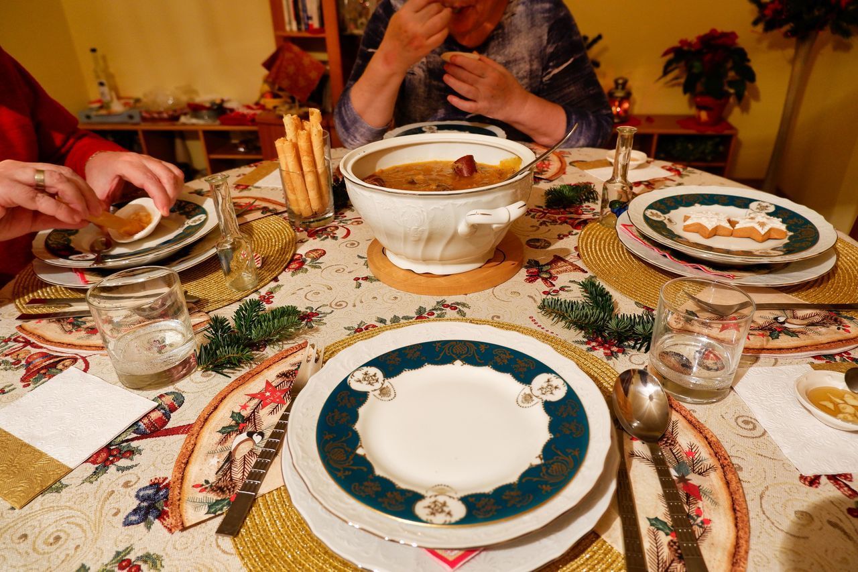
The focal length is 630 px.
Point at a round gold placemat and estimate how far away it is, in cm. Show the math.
Pixel: (195, 277)
Opposite edges: (15, 300), (293, 251)
Span in the image = sqrt((293 - 15)^2 + (300 - 251)^2) = 282 px
Real span ≈ 35.6 cm
Depth = focal length * real span / span in the image = 630 * 35.6 / 282 = 79.5 cm
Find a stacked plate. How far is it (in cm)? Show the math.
Pixel: (450, 449)
Opposite edges: (288, 449), (615, 452)
Span in the image = sqrt((615 - 288)^2 + (452 - 449)^2) = 327 px
Real span ≈ 24.6 cm
Depth = focal length * real span / span in the image = 630 * 24.6 / 327 = 47.4 cm
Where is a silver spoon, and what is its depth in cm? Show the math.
Pixel: (649, 428)
Opposite edges: (629, 369), (698, 570)
Span in the image = sqrt((698 - 629)^2 + (570 - 369)^2) = 213 px
Real span ≈ 18.0 cm
Depth = focal length * real span / span in the image = 630 * 18.0 / 213 = 53.2 cm
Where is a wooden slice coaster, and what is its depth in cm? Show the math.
Pixel: (452, 281)
Opposite edges: (375, 275), (521, 265)
Span in the image = sqrt((521 - 375)^2 + (275 - 265)^2) = 146 px
Real span ≈ 17.5 cm
Depth = focal length * real span / span in the image = 630 * 17.5 / 146 = 75.5 cm
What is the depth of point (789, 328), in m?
0.66
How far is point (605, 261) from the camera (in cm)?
80.0
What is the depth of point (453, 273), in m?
0.76
